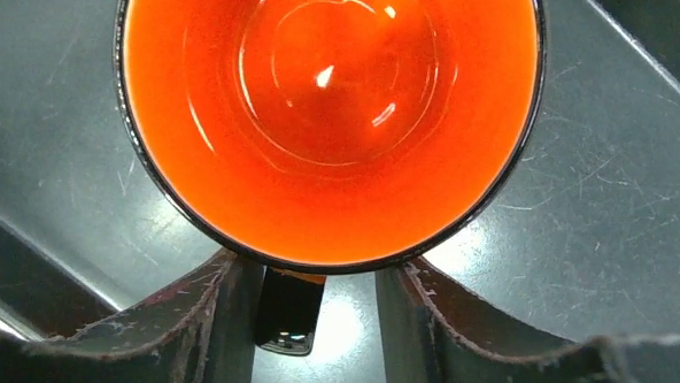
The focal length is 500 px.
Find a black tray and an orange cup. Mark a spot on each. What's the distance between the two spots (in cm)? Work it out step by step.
Black tray: pixel (644, 229), depth ≈ 19.1 cm
Orange cup: pixel (330, 51), depth ≈ 13.1 cm
Offset across the image ≈ 13.4 cm
Depth offset = 19.1 − 13.1 = 6.0 cm
Distance = √(offset across the image² + depth offset²) = √(13.4² + 6.0²) = 14.7 cm
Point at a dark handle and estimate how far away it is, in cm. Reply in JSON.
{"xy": [290, 303], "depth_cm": 13.2}
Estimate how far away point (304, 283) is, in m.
0.133
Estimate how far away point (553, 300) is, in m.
0.198
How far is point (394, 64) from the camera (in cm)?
12.9
